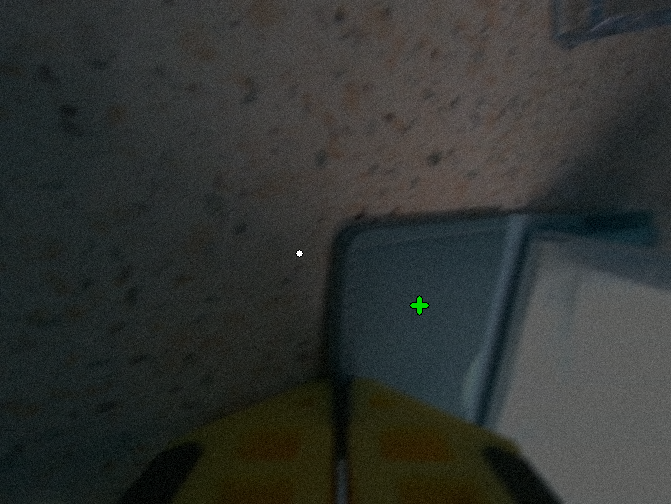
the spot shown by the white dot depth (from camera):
3 inches
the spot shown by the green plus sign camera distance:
4 inches
